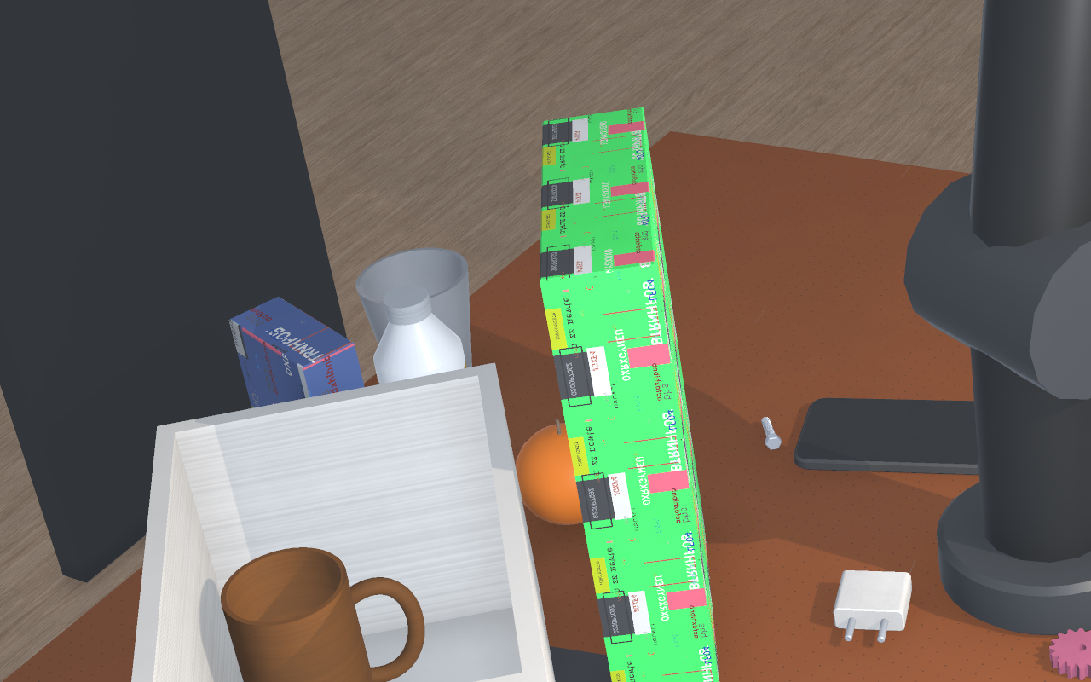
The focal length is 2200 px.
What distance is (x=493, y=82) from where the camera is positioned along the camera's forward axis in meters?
4.332

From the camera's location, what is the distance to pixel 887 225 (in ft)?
5.608

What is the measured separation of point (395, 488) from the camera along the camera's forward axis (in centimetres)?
130.2

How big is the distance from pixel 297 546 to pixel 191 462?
0.086 meters

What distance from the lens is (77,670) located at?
1375 mm

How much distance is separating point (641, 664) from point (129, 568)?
1.948 meters

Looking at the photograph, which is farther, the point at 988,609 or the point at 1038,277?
the point at 988,609

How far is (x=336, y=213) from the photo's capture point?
154.81 inches

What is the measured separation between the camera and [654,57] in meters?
4.313

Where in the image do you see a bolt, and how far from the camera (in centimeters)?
[770,435], 146.4 centimeters

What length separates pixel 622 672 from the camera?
4.017 feet

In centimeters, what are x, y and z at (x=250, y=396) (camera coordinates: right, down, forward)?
(-18.4, 3.5, 136.8)

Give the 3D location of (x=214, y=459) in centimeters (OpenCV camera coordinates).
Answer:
(-19.3, 6.9, 127.9)

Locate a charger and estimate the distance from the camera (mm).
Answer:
(872, 602), 1284 mm

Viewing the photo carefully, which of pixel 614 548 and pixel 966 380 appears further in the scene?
pixel 966 380

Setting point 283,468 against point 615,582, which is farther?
point 283,468

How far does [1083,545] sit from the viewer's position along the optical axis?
1257mm

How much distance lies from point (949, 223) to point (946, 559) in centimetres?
20.8

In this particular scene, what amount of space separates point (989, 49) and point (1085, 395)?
0.645 ft
